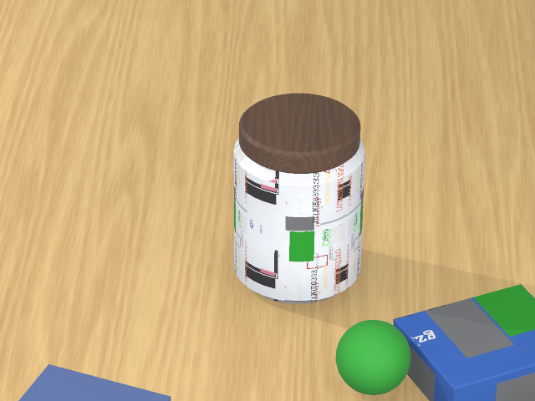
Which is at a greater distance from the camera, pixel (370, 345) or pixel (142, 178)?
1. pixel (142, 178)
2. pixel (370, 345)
1
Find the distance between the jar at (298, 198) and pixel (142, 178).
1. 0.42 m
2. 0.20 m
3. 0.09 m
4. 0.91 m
2
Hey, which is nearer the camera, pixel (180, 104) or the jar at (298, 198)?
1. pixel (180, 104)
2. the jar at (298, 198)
2
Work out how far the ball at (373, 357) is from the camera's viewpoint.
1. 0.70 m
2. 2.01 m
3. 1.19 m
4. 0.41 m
3
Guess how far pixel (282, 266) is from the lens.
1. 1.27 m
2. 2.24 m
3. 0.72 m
1
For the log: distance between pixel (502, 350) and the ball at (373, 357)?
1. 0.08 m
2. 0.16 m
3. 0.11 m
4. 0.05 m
1
